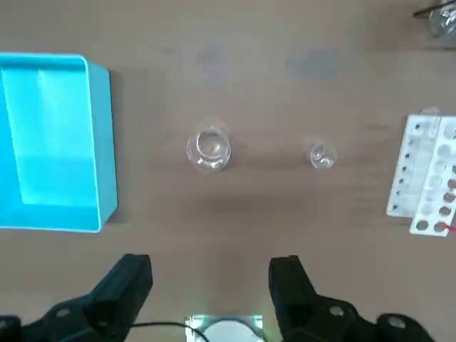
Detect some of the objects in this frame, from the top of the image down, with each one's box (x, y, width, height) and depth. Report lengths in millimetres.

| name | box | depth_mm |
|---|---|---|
| blue plastic bin | [0, 53, 118, 179] | 611 |
| small clear glass vial | [187, 125, 45, 48] | 588 |

